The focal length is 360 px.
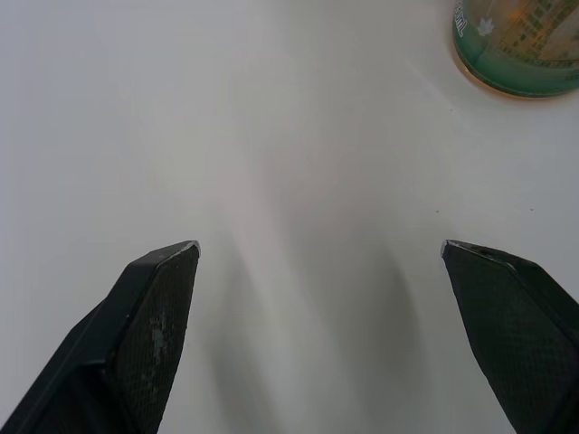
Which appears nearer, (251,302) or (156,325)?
(156,325)

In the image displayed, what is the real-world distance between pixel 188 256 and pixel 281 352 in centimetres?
4.9

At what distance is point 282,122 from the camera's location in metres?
0.141

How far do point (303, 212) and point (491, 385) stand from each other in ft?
0.252

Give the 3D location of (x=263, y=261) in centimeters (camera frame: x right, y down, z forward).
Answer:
(-1.0, 1.6, 12.8)

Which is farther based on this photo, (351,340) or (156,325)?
(351,340)

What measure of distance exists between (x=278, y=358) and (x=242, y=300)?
23 millimetres

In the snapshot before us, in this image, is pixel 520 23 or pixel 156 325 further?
pixel 520 23

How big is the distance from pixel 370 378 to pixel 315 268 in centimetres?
3.9

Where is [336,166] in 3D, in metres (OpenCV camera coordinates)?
(0.016, -0.018, 0.133)

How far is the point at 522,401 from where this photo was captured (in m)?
0.067

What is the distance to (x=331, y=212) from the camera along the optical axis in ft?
0.423

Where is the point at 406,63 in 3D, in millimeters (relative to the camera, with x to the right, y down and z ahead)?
(46, -61, 142)

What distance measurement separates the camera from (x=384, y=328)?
115 millimetres

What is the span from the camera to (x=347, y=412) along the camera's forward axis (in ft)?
0.362

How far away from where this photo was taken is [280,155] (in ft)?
0.451

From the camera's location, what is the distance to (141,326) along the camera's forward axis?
6.4cm

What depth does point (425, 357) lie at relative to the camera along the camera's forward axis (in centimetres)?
11.0

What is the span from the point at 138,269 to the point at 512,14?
0.131 m

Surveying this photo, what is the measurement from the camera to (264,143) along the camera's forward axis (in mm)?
139

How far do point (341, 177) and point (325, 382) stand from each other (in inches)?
2.76
